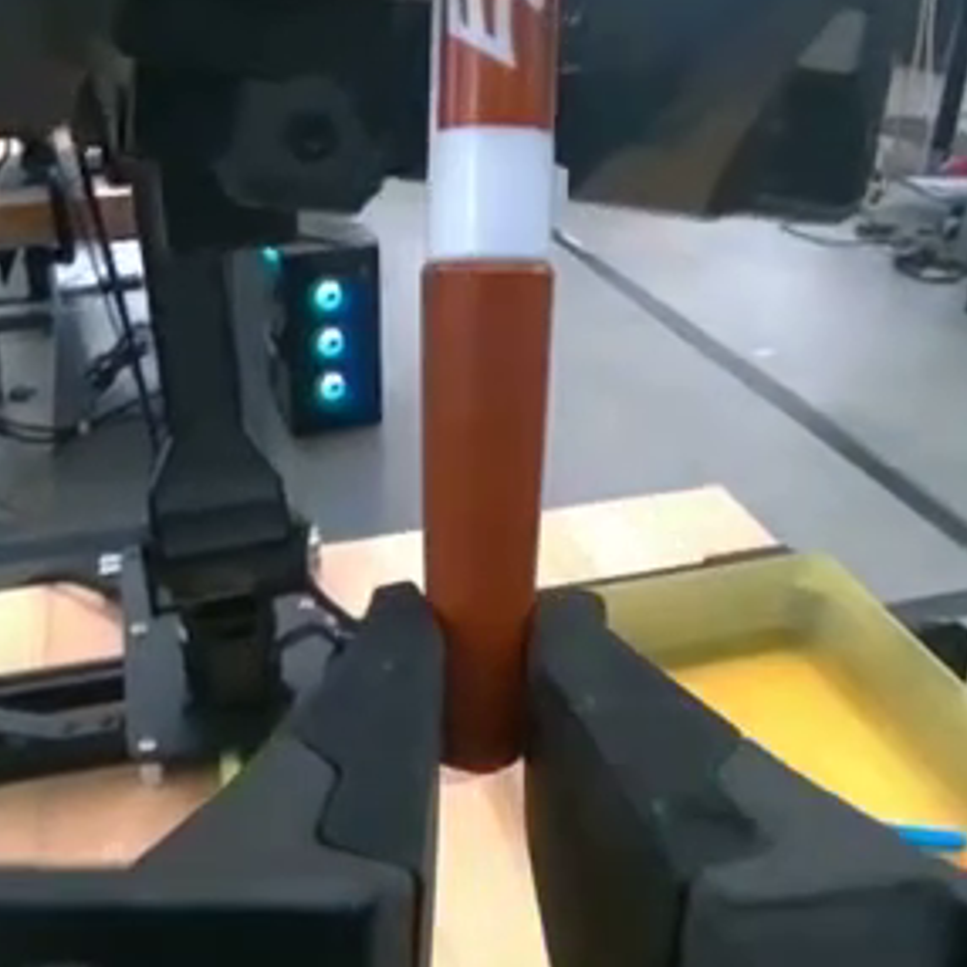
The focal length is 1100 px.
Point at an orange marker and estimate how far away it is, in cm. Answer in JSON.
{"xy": [495, 5], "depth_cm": 9.4}
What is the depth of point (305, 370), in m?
2.682
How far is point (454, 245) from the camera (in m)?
0.098
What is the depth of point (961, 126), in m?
4.447
